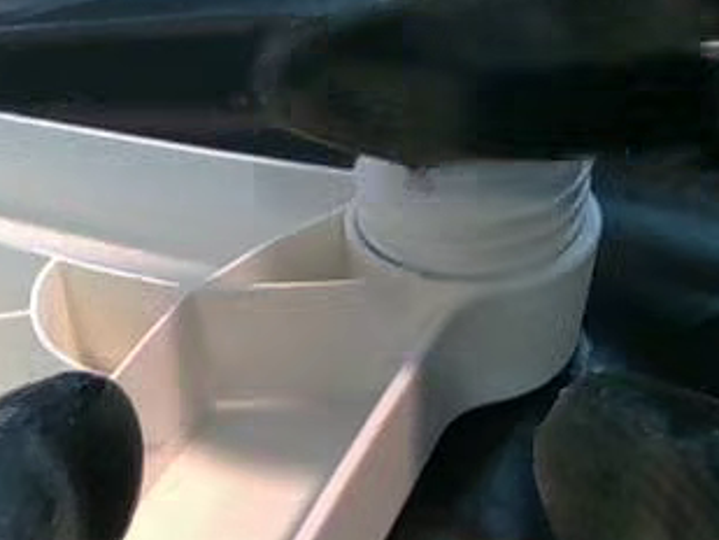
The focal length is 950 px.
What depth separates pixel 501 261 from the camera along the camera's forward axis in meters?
0.181

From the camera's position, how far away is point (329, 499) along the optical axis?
0.142 meters

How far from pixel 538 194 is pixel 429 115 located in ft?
0.128

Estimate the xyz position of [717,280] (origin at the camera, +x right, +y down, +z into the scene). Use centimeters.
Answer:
(8.4, 0.3, 23.3)

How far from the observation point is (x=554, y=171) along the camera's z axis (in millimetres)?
176

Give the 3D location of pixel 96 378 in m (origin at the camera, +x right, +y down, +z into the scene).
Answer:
(-0.026, 0.011, 0.092)

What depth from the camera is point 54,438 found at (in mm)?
78

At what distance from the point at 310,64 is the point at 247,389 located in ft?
0.238

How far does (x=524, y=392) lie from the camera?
20.1 cm

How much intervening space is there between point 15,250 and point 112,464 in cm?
14.5

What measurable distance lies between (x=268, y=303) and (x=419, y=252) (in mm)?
31

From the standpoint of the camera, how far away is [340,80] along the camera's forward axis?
15.0 cm

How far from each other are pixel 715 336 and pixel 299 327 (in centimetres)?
9.6

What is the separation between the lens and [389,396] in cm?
16.2

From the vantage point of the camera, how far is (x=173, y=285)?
18.5cm

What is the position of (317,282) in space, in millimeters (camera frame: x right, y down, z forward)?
(-8, 3, 185)

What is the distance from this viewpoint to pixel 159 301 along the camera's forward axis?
0.612ft
